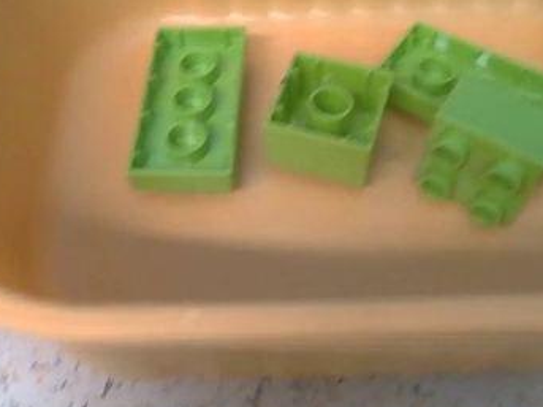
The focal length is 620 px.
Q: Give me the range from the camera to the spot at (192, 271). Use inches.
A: ~7.1in
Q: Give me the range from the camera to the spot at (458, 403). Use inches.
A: ~6.4in
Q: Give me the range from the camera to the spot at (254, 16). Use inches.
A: ~8.7in
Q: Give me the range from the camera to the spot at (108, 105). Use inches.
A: ~8.4in
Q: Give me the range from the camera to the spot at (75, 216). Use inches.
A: ~7.5in
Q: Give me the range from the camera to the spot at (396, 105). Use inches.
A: ~8.1in
